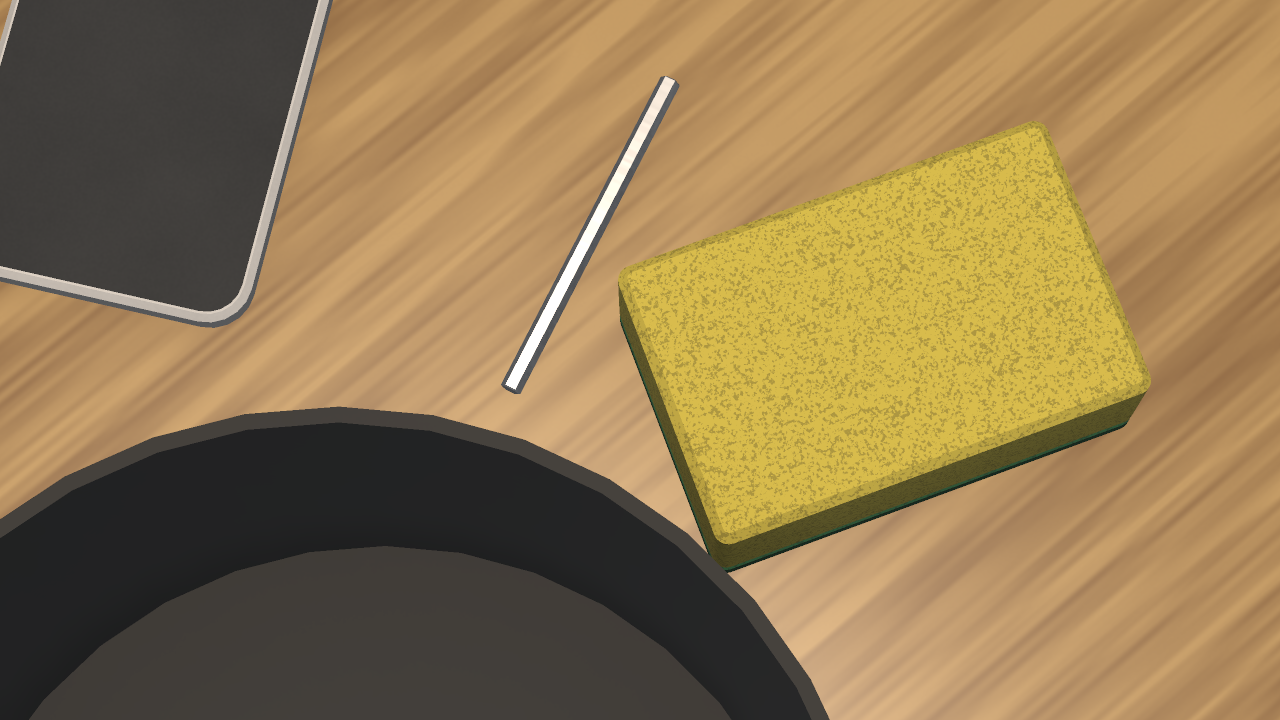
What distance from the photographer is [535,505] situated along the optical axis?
0.669 meters

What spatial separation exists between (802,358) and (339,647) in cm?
11.8

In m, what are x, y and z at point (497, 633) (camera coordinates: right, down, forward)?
(-0.030, 0.058, 0.736)

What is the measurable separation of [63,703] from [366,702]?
0.065 metres

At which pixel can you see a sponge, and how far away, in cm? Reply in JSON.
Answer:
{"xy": [881, 345], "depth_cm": 71.5}

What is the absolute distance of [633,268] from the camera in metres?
0.720

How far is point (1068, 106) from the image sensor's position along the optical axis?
2.515 ft

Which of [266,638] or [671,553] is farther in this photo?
[266,638]

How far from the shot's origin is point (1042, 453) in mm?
743

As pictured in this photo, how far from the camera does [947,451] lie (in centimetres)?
71.0

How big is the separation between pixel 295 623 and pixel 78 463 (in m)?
0.060

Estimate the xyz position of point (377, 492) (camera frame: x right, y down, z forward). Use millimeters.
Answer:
(-53, 27, 689)

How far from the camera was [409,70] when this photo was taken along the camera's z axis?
77.0 cm

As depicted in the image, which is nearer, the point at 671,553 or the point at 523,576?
the point at 671,553

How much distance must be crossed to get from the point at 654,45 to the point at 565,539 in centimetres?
13.6

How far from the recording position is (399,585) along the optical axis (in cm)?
73.9

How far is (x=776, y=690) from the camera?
64.6 cm
